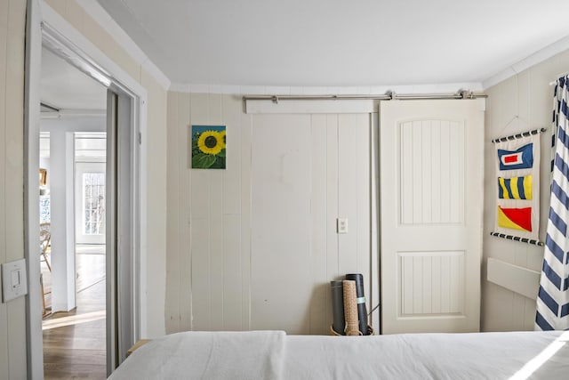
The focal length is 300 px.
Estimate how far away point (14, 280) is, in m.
1.049
